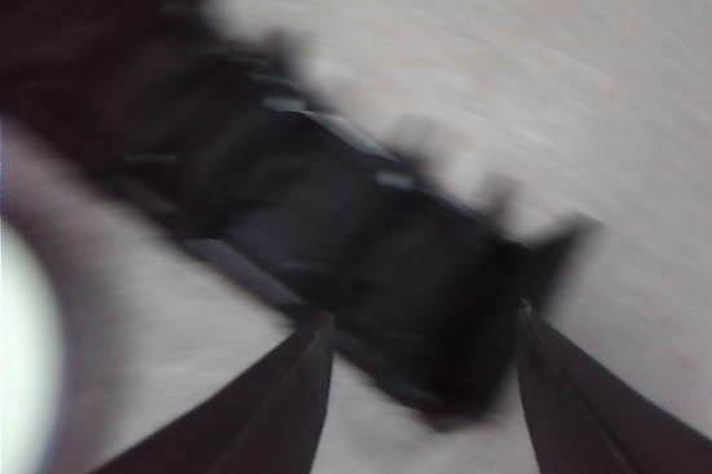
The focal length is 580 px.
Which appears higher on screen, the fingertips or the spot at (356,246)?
the spot at (356,246)
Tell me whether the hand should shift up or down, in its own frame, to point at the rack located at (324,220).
down
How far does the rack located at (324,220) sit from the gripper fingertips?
roughly 22.1cm
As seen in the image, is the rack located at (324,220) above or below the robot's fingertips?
above
